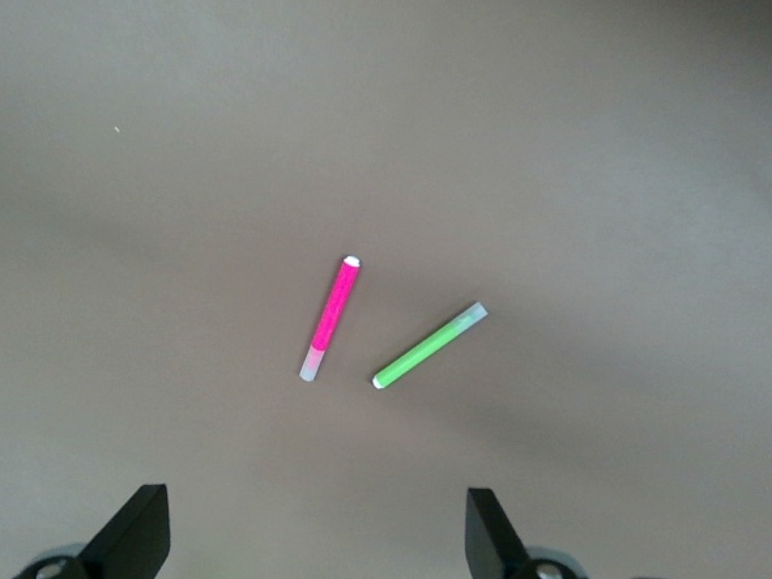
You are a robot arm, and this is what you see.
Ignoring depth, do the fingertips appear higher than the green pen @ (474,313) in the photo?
no

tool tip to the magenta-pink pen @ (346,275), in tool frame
4 mm right, 61 mm up and 313 mm forward

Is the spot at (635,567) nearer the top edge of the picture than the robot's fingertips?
no

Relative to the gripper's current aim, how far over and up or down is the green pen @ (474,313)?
126 mm right and 25 mm up

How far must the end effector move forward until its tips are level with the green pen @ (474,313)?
325 mm

